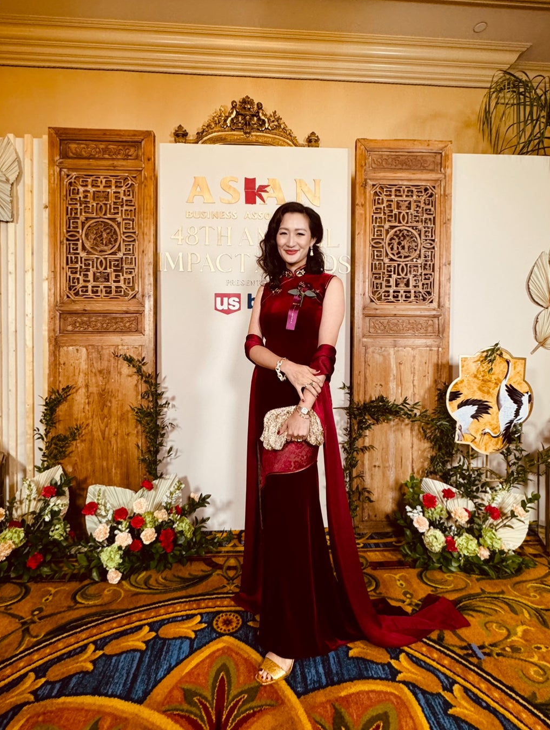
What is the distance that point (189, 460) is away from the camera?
3.25 meters

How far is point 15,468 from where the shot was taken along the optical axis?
122 inches

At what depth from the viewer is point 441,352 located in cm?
326

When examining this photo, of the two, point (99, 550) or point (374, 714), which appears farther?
point (99, 550)

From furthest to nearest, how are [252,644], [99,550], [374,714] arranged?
[99,550]
[252,644]
[374,714]

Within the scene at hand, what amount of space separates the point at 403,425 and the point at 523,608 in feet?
4.29

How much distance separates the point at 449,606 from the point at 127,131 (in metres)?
3.63

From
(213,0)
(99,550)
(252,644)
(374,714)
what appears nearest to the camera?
(374,714)

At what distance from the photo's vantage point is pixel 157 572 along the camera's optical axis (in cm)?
273

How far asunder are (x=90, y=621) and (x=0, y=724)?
1.98ft

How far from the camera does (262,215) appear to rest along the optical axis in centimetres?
318

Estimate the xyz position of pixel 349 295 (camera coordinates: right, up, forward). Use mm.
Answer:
(586, 554, 3301)

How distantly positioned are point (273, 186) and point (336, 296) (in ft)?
5.50

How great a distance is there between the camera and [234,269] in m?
3.19

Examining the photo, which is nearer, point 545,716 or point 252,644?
point 545,716

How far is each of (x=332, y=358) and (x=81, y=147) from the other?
101 inches

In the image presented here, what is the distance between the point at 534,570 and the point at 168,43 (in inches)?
203

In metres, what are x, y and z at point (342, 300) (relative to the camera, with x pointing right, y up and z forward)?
(0.30, 0.29, 1.89)

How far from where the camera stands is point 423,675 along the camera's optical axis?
188cm

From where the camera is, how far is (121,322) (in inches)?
122

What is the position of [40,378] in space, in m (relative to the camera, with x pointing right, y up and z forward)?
(-1.73, -0.09, 3.12)

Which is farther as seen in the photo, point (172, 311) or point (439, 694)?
point (172, 311)

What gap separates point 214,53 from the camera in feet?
12.7
